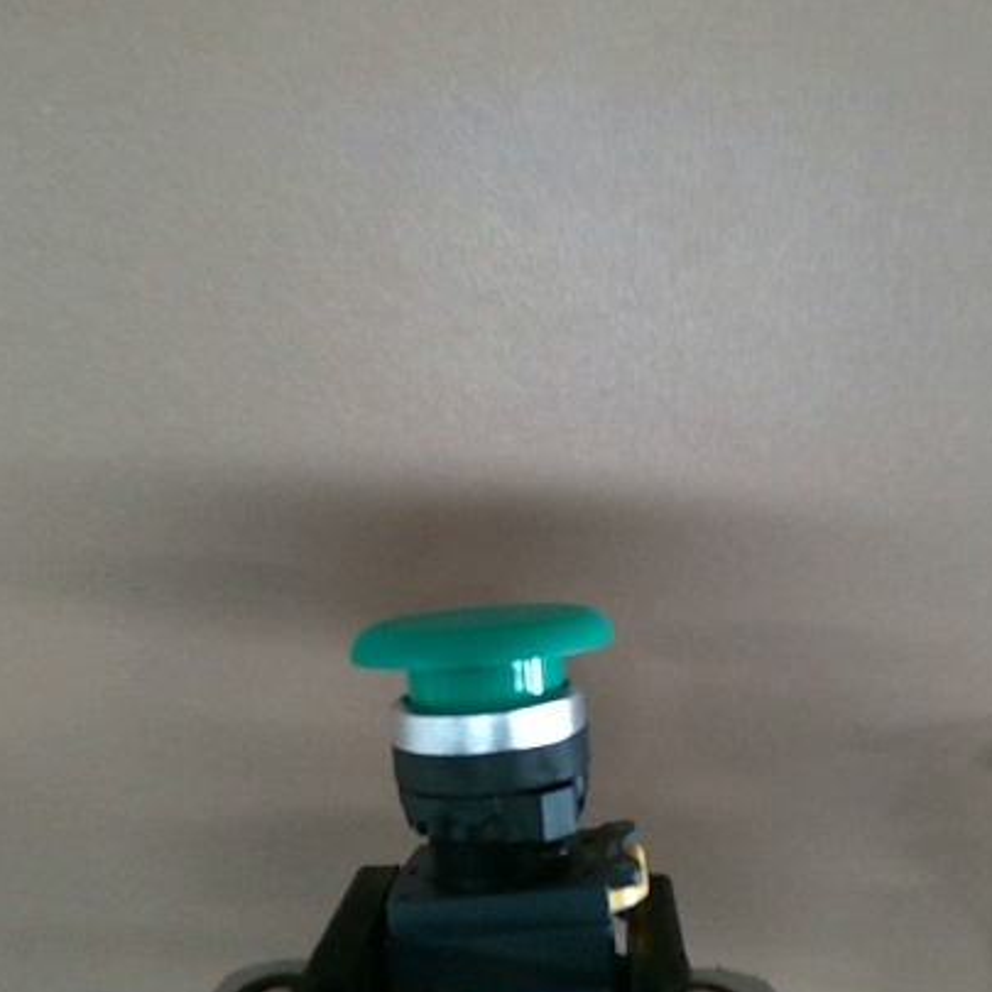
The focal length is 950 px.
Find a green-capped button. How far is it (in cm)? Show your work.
Pixel: (496, 655)
Opposite edges: (384, 668), (599, 648)
Size in the image = sqrt((599 - 384)**2 + (668 - 648)**2) = 216 px
Physical size ~ 3.2 cm
Distance = focal length * physical size / size in the image = 950 * 3.2 / 216 = 14.1 cm
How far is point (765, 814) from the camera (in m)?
0.212
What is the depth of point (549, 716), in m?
0.136
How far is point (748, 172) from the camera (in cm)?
18.8
